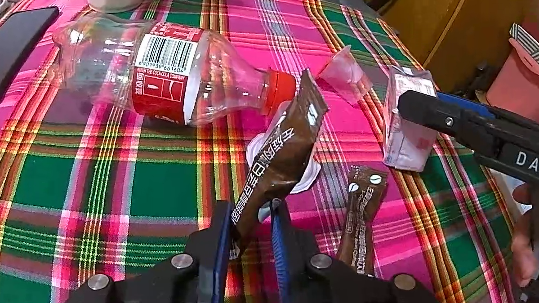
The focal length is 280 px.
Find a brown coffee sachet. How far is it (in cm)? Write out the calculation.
Location: (277, 169)
Edges: (256, 156), (299, 180)
Size in the image = √((299 - 256)² + (180 - 156)²) = 49 px
Actual size ≈ 1.8 cm
Depth = focal length × actual size / size in the image = 280 × 1.8 / 49 = 10.3 cm
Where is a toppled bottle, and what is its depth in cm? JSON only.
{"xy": [180, 73], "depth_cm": 13.7}
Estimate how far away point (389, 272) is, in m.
0.14
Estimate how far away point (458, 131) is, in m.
0.12
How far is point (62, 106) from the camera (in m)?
0.16
